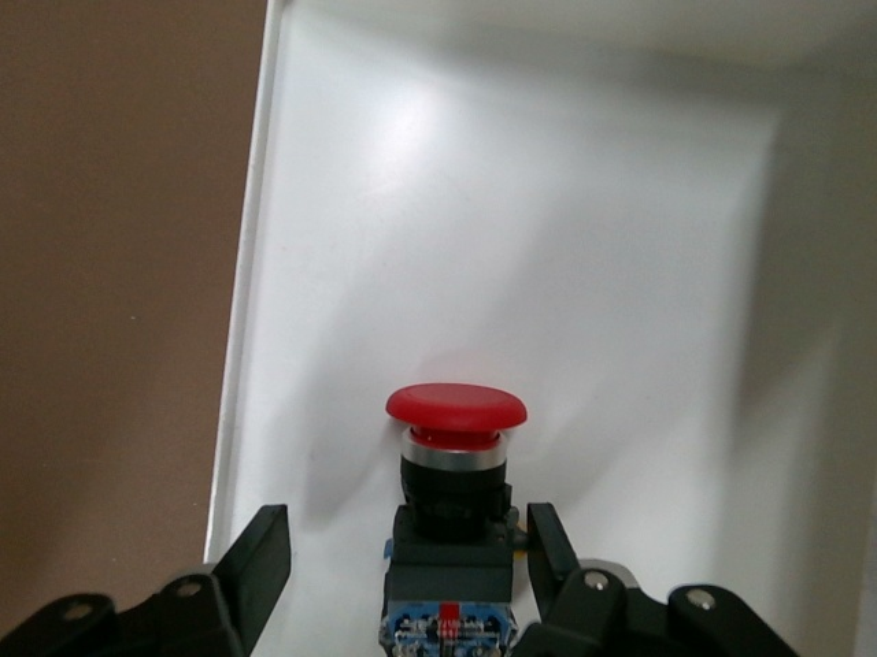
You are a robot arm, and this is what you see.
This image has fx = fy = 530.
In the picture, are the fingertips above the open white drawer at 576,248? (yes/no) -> no
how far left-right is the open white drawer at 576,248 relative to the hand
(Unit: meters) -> 0.053 m to the right
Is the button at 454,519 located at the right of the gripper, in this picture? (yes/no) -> yes
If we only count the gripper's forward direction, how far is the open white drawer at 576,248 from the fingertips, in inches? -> 0.4 in
